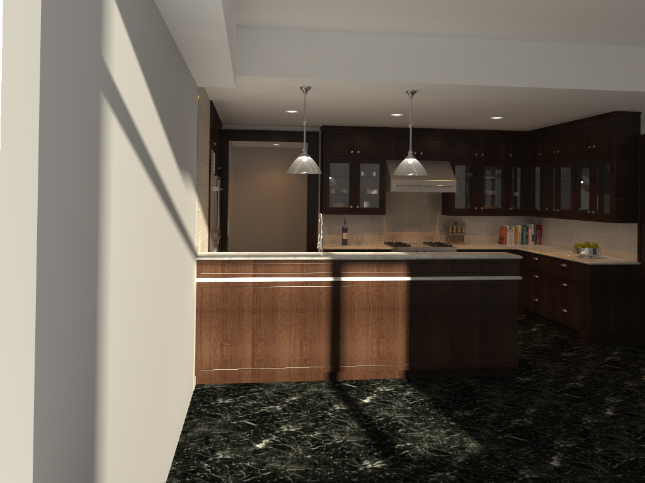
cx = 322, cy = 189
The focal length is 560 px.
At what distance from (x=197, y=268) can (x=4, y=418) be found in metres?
3.86

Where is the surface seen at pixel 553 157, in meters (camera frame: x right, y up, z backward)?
(3.11, 0.42, -7.48)

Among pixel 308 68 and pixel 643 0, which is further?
pixel 308 68

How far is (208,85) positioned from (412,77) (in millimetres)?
1727

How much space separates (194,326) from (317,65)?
7.83 feet

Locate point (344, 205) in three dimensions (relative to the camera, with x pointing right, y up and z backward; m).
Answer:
(0.32, -0.23, -7.84)

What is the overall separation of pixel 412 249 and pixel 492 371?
269cm

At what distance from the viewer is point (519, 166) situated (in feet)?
26.8

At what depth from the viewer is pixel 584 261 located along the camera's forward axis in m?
6.22

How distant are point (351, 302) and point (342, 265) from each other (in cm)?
33

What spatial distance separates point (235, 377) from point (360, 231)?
3796 mm

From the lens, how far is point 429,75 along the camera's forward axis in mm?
4809

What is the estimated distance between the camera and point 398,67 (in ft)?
15.7

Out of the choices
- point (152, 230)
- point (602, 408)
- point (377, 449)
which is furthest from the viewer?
point (602, 408)

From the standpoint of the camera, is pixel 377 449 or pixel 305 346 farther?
pixel 305 346

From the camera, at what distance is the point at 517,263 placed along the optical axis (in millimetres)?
4970

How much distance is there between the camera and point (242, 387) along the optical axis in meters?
4.64

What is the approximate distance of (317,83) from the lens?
4862mm

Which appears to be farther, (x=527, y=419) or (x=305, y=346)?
(x=305, y=346)

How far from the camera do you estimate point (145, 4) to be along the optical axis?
2.33 metres

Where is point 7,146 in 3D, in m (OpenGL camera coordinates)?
(-0.46, 0.06, -0.82)

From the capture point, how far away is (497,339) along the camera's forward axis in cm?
495

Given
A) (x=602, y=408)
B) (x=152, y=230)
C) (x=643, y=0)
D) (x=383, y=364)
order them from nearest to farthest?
(x=152, y=230), (x=643, y=0), (x=602, y=408), (x=383, y=364)
